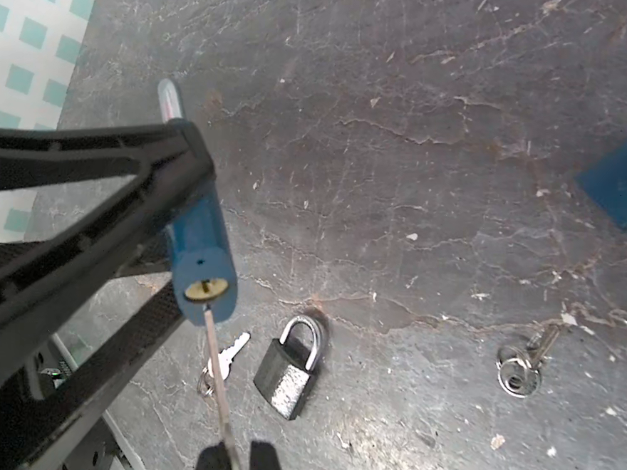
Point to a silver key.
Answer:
(219, 376)

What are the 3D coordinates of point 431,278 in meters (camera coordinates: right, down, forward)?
(0.054, 0.018, 0.240)

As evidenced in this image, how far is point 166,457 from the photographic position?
1.099 feet

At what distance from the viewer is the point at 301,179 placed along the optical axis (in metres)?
0.297

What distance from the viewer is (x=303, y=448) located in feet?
0.882

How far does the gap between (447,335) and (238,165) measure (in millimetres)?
178

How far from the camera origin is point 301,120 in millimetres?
305

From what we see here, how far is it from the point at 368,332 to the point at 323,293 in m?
0.034

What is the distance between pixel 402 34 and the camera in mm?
268

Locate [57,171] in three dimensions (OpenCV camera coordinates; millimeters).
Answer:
(-57, -13, 98)

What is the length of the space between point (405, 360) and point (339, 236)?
0.071 metres

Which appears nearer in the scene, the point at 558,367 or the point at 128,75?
the point at 558,367

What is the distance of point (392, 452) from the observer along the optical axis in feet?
0.783

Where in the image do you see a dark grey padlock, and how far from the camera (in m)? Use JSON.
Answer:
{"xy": [290, 365], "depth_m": 0.267}

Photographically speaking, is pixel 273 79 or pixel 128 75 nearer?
pixel 273 79

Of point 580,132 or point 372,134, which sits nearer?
point 580,132

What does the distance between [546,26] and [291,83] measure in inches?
5.83

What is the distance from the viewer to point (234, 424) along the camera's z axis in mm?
301

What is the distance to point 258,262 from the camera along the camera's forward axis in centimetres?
31.0
